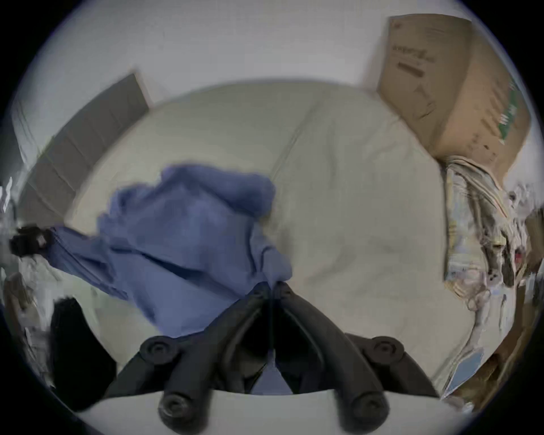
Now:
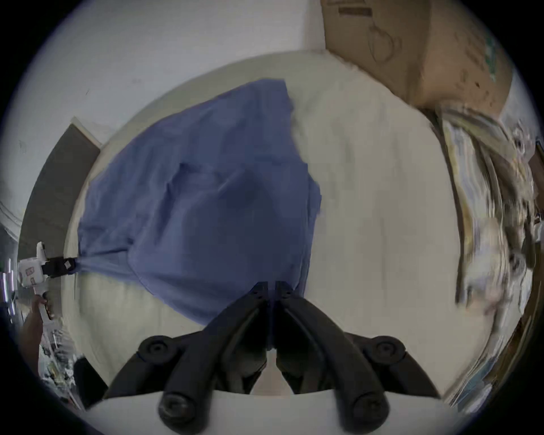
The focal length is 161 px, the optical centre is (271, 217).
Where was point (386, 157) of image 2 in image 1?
[406, 184]
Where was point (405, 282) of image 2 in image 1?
[412, 246]
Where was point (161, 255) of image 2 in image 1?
[268, 191]
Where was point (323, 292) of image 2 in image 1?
[371, 235]
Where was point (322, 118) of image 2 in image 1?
[373, 153]
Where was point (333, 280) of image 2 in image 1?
[376, 231]
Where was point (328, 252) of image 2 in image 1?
[374, 217]
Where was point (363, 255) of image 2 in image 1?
[391, 224]
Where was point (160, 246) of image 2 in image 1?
[268, 186]
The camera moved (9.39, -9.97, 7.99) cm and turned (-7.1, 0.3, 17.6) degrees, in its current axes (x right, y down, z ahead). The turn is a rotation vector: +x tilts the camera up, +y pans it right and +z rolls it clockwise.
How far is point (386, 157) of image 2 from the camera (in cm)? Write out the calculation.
Match in image 1: (406, 184)
Lens distortion: too large to triangulate
Estimated depth ≈ 14.6 cm
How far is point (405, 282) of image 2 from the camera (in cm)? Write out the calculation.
Match in image 1: (412, 246)
Lens distortion: too large to triangulate
Estimated depth ≈ 9.9 cm
